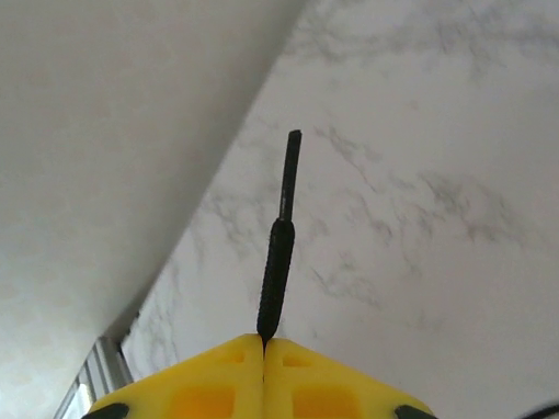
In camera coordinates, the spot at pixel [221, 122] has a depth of 627 mm.
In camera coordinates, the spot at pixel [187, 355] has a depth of 475 mm.
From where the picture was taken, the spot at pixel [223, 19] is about 571 mm away.
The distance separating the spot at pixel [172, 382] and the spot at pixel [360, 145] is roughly 347 mm.
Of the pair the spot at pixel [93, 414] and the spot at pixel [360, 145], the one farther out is the spot at pixel [360, 145].
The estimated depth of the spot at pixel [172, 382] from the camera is 72 mm.
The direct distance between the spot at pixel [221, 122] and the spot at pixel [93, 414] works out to 589 mm.
